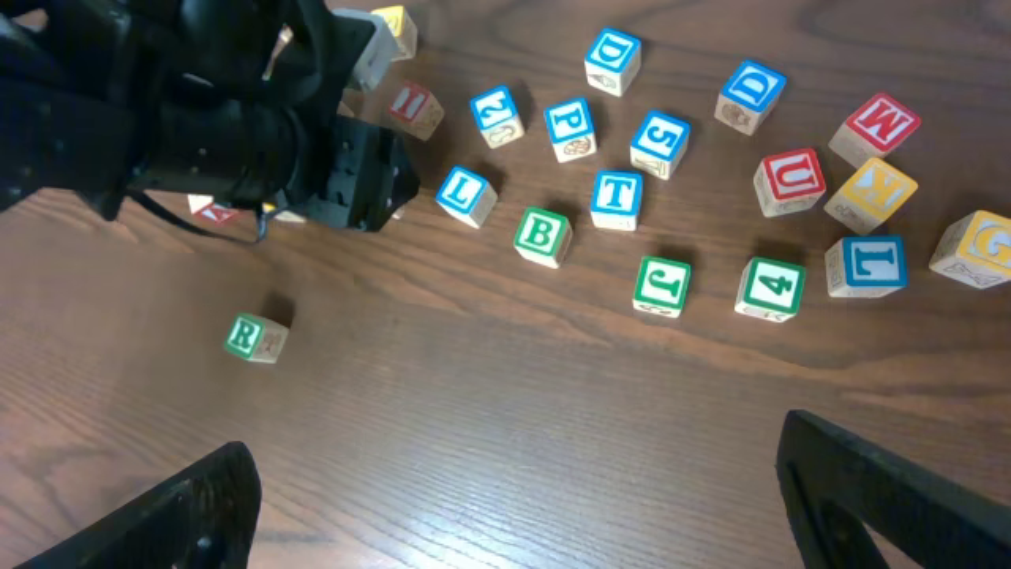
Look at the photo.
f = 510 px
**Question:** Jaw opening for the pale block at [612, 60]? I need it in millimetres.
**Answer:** It measures about 38 millimetres.

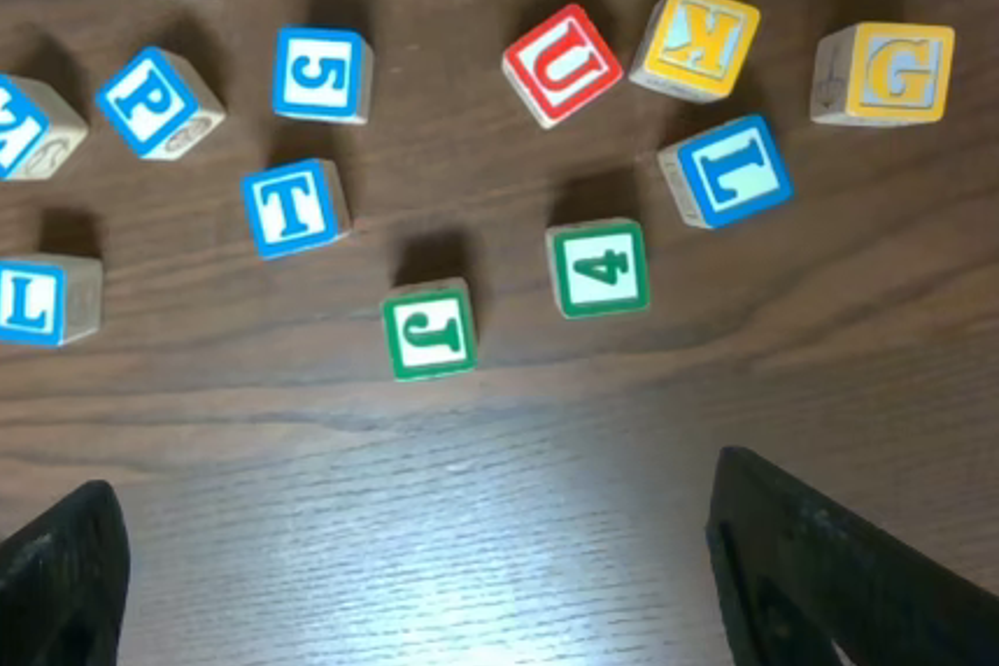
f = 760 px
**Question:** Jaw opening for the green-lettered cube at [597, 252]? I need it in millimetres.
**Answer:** It measures about 31 millimetres.

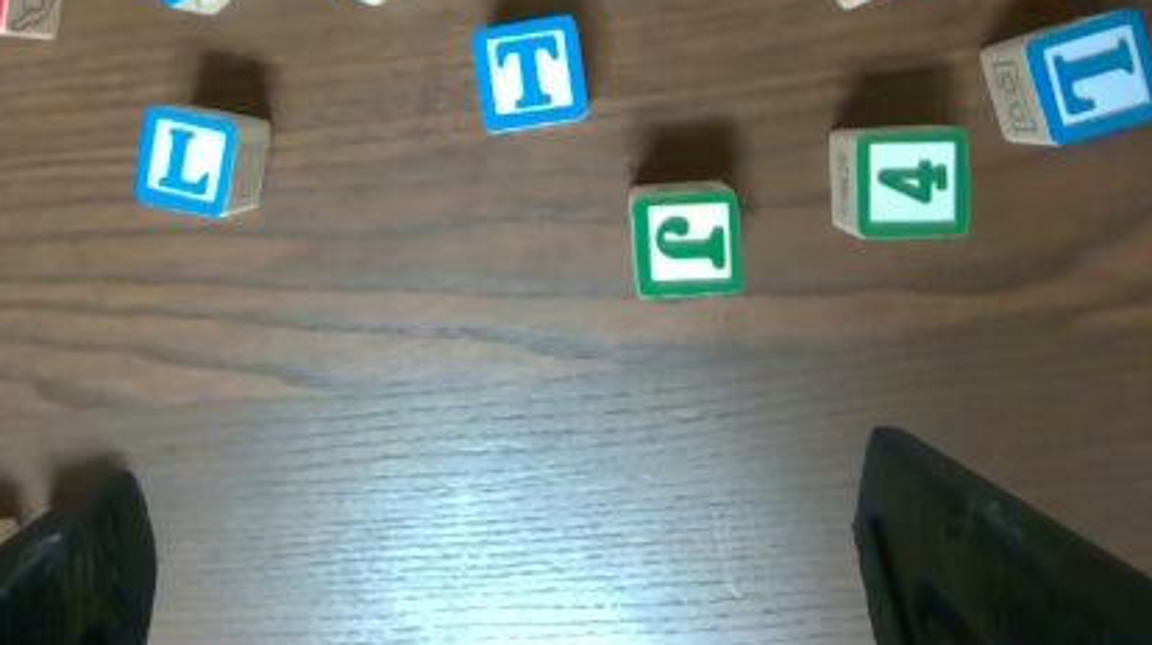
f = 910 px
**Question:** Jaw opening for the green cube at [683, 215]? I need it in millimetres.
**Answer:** It measures about 30 millimetres.

